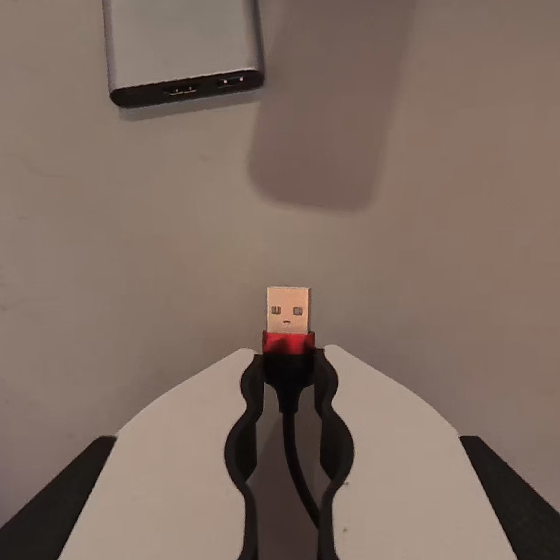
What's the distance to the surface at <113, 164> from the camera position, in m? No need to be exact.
0.21 m.
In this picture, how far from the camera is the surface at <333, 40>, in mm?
217 mm.
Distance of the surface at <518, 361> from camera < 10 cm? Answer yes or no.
No.
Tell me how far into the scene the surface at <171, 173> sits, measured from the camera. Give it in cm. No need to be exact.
21 cm.
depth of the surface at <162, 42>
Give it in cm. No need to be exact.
21 cm.
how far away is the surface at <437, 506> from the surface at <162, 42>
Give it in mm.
197 mm.
